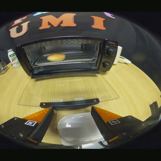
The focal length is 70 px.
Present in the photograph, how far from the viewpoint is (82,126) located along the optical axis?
0.138 m

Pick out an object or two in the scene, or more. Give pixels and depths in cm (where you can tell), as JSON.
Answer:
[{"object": "white rounded plate", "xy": [76, 129], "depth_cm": 12.9}, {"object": "light wood-grain table", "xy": [0, 93]}, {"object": "small white dish", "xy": [125, 59], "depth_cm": 48.3}, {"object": "small wire-mesh holder", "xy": [1, 67]}, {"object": "toaster oven", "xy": [67, 55]}, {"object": "small white bottle", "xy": [13, 58], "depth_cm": 33.0}]

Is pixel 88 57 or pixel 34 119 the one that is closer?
pixel 34 119

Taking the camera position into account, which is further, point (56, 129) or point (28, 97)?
point (28, 97)

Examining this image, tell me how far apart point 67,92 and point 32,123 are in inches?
6.40

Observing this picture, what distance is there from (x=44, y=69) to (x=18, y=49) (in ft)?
0.466

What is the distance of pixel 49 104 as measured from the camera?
6.03 inches

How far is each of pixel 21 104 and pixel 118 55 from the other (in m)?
0.513

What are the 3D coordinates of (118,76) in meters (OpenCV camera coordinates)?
(0.179, -0.025, 0.314)

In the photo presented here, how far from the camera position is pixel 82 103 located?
160 mm

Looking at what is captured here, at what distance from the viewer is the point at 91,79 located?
27.8 cm

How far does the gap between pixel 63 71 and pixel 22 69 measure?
12.05 inches

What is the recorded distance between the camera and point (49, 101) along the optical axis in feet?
0.621

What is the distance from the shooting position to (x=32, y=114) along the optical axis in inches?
3.73

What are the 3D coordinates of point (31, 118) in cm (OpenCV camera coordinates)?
(-7.5, 6.8, 8.0)

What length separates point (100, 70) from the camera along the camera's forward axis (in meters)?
0.290

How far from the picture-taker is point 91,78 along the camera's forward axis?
28.5cm
